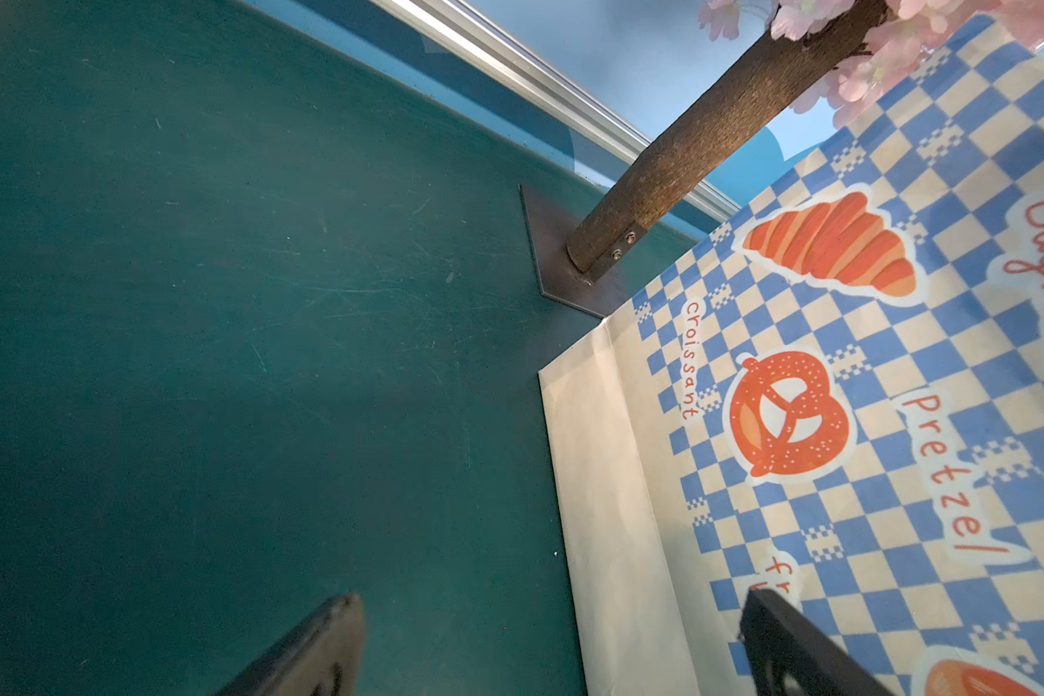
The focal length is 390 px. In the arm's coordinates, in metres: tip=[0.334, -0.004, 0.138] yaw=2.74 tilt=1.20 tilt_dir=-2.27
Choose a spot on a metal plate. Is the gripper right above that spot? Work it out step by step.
Metal plate: pixel (553, 223)
Where the gripper would land: (387, 629)
Offset right in the image ≈ 0.087 m
Offset up in the image ≈ 0.347 m
Image right, in the arm's axes = (cos(yaw), sin(yaw)) = (cos(2.74), sin(2.74)) = (-0.920, 0.391)
Image up, in the arm's axes = (-sin(yaw), cos(yaw)) = (-0.391, -0.920)
Move = offset right × image right + offset up × image up = 0.087 × (-0.920, 0.391) + 0.347 × (-0.391, -0.920) = (-0.216, -0.285) m
Target = tip + move = (0.334, -0.004) + (-0.216, -0.285) = (0.118, -0.289) m
Distance to move = √((-0.216)² + (-0.285)²) = 0.358 m
Lined up (within 0.02 m)? 0.358 ≥ 0.02, so no
